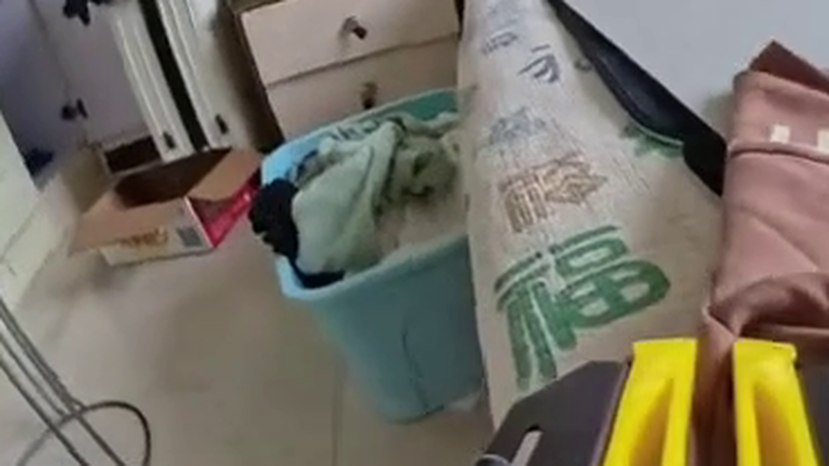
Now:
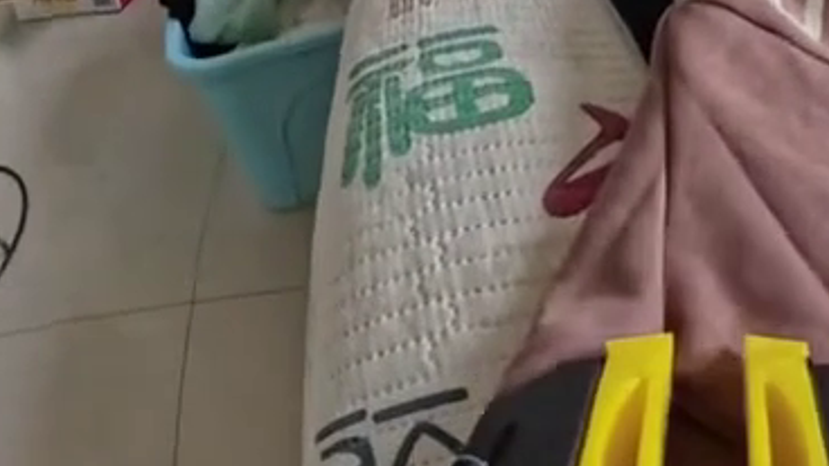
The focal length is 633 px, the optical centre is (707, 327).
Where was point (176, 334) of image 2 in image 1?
out of view
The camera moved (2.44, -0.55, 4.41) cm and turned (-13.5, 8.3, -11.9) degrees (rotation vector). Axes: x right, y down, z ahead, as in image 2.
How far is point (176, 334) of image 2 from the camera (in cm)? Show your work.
Same point in image 1: out of view, so can't triangulate
Depth by eye ≈ 62.7 cm
